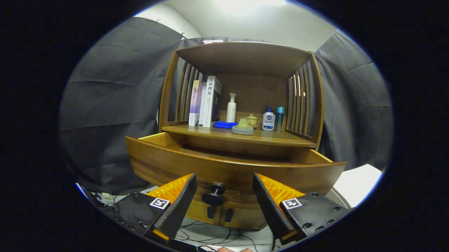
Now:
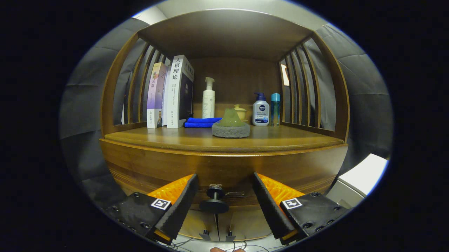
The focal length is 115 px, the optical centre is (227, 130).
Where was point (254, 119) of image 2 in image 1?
[263, 125]
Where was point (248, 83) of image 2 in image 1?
[262, 96]
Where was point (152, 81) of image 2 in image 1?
[193, 94]
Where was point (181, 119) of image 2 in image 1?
[212, 121]
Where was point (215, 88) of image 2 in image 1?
[236, 100]
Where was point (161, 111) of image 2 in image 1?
[199, 114]
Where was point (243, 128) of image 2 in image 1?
[249, 130]
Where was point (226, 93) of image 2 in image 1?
[245, 104]
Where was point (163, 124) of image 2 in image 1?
[199, 124]
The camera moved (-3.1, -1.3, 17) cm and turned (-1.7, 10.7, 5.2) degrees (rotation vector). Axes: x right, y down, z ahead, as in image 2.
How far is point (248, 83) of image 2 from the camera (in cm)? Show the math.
In image 1: (262, 96)
Lens distortion: too large to triangulate
Estimated depth ~ 46.0 cm
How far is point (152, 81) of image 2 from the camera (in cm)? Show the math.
In image 1: (193, 94)
Lens distortion: too large to triangulate
Estimated depth ~ 25.1 cm
